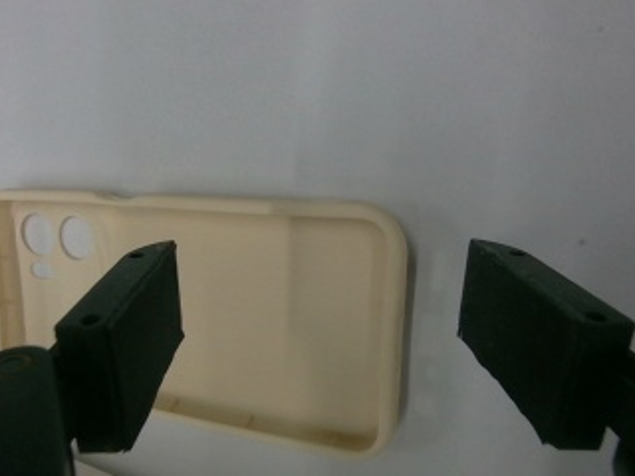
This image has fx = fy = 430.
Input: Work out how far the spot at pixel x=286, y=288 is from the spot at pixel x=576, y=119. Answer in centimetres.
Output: About 10.0 cm, straight-line.
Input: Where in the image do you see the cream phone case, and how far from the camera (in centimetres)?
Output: x=264, y=318, 15.6 cm
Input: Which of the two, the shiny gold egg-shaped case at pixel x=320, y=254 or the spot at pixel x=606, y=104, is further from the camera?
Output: This photo doesn't show any shiny gold egg-shaped case.
